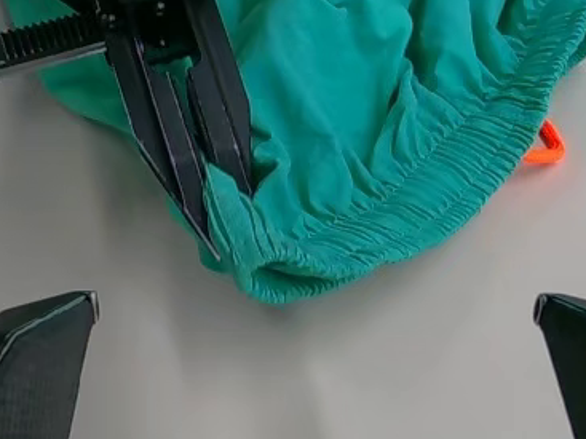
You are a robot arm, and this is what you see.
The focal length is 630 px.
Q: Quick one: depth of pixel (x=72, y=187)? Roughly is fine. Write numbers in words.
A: Nine inches.
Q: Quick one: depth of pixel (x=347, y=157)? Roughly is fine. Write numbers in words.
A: Eight inches.
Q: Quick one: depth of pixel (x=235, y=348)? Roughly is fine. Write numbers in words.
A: Seven inches.
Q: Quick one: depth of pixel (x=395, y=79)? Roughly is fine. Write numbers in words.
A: Nine inches.
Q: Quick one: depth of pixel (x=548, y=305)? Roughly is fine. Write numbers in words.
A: Four inches.
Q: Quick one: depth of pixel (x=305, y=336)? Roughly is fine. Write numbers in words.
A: Seven inches.
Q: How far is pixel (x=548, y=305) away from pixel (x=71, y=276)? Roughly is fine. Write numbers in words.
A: Six inches.
